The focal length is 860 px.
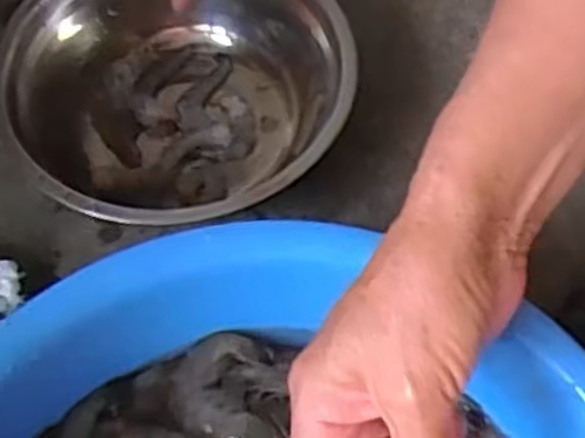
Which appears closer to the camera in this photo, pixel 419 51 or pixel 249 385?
pixel 249 385

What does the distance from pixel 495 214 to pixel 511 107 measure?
3.7cm

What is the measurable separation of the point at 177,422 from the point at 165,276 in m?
0.076

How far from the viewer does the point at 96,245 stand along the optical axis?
527 mm

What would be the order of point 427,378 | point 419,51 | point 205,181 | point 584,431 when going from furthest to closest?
point 419,51 > point 205,181 > point 584,431 > point 427,378

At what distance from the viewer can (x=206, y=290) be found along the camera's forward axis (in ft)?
1.341

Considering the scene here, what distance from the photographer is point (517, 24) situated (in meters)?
0.302

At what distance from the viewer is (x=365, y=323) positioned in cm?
29.0

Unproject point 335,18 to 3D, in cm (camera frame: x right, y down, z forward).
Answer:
(2.6, -11.9, 51.0)

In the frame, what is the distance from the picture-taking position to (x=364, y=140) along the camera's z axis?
57.4 centimetres

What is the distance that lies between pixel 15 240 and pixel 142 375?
0.509 feet

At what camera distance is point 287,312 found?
1.409 ft

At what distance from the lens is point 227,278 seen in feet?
1.339

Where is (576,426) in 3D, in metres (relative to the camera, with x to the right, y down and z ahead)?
(0.123, 0.090, 0.372)

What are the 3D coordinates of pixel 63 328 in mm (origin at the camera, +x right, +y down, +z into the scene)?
(-101, 49, 387)

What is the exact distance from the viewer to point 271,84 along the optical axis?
0.579 metres

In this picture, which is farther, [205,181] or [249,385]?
[205,181]

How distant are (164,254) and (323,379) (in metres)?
0.127

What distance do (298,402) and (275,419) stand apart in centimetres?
11.9

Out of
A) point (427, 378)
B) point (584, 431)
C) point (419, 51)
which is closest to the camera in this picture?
point (427, 378)

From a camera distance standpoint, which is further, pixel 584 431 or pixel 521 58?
pixel 584 431

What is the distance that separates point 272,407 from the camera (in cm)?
42.6

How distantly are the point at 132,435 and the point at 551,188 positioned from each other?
23.1cm
